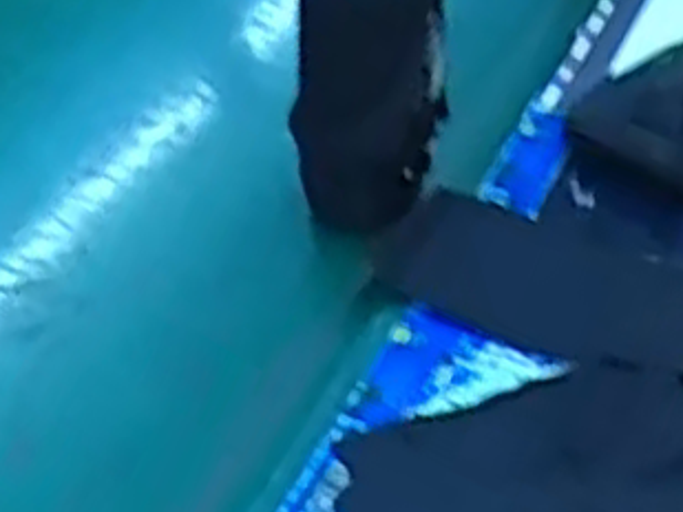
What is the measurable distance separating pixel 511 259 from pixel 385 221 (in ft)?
0.199

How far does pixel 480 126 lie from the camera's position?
3.940 feet

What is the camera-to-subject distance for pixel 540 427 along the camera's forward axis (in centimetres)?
57.0

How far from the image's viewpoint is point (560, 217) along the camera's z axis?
71.1cm

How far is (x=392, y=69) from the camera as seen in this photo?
0.650 metres

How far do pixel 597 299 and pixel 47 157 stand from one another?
1.139 ft

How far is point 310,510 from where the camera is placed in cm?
55.5

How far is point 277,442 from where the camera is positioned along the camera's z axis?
0.622 metres

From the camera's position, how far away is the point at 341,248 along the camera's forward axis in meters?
0.693

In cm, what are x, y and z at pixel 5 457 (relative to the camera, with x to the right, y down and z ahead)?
(-14.7, 8.8, 64.3)

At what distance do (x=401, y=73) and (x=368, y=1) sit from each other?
4.2 centimetres

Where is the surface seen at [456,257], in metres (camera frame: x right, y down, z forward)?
(0.053, 0.001, 0.678)

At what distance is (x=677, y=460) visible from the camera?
494mm

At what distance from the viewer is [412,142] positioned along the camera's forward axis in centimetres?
67.5

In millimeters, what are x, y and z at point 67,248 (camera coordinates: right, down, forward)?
(-132, -4, 707)
